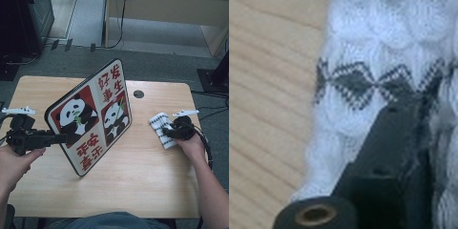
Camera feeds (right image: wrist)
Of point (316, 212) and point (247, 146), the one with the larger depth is point (247, 146).
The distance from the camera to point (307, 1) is 14 cm.
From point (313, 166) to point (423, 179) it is 3 cm.
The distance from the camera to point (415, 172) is 7 cm.
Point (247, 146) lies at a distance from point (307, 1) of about 4 cm.
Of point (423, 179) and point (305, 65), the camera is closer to point (423, 179).
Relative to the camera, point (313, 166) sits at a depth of 10 cm.
